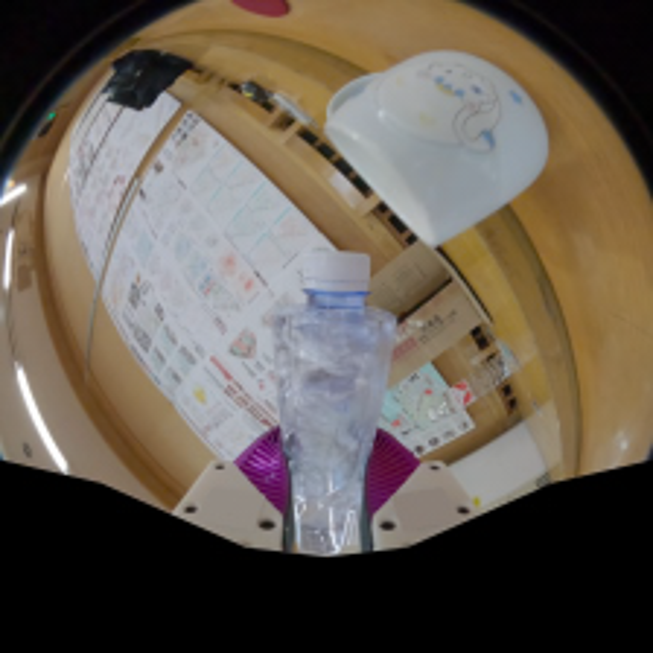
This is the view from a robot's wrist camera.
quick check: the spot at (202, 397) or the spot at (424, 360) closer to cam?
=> spot at (424, 360)
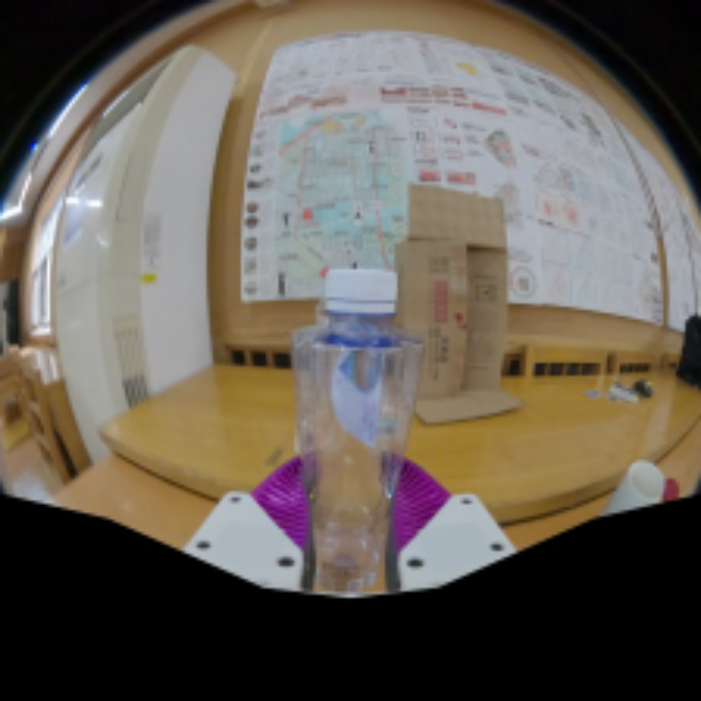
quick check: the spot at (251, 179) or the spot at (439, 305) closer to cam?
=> spot at (439, 305)
